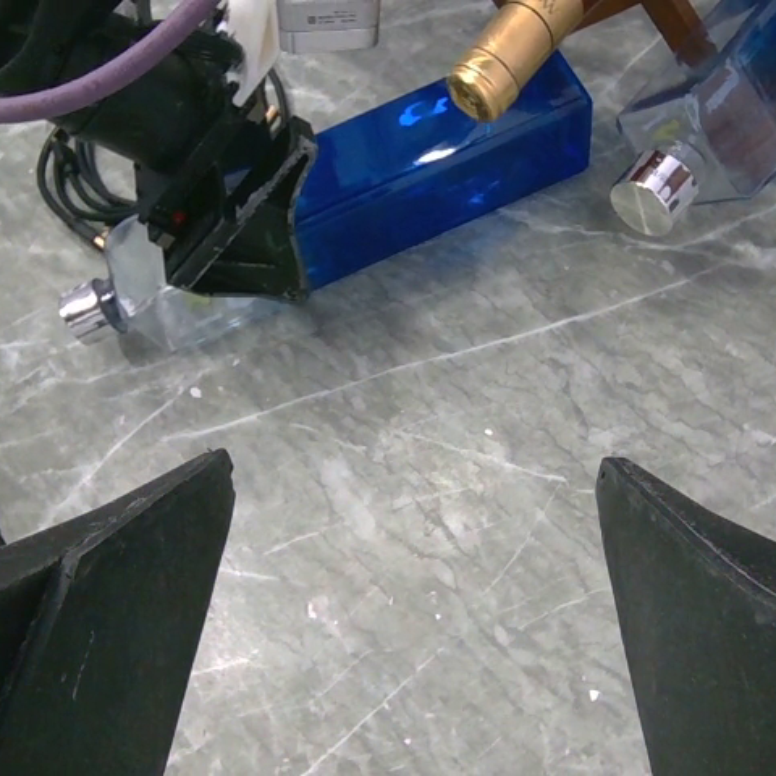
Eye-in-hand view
From the camera's view, which side of the blue bottle @ (x=417, y=168) should you push, right or left, to slide it away from the silver cap @ (x=655, y=193)? Format: JSON Answer: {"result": "right"}
Sweeping the blue bottle @ (x=417, y=168) away from the silver cap @ (x=655, y=193) means moving it which way in the image, left or right? Format: JSON Answer: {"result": "left"}
